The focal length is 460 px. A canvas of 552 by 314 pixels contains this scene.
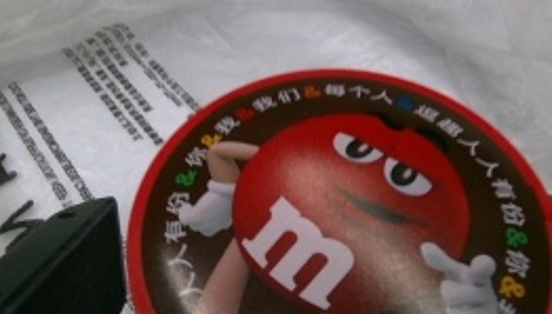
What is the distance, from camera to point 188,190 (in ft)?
0.23

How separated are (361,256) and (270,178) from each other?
0.02 meters

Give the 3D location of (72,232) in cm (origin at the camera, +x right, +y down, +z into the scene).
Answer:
(-3.2, 1.2, 7.3)

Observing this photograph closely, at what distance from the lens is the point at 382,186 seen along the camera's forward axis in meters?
0.06

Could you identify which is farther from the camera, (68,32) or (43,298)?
(68,32)

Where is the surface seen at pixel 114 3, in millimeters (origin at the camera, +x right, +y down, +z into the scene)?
(-65, -62, 189)

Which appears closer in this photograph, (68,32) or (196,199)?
(196,199)

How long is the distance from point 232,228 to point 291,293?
12mm

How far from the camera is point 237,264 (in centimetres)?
5.7

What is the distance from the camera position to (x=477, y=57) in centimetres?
19.4

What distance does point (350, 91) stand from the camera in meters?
0.08

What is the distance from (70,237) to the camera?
72mm

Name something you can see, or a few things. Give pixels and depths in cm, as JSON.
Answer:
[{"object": "red-lidded candy jar", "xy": [340, 256], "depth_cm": 6.0}]

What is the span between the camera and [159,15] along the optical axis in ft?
0.66

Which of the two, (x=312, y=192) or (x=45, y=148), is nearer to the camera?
(x=312, y=192)

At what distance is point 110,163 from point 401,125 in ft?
0.40

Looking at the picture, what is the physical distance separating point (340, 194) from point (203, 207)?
20mm

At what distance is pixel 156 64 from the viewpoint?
19.8cm
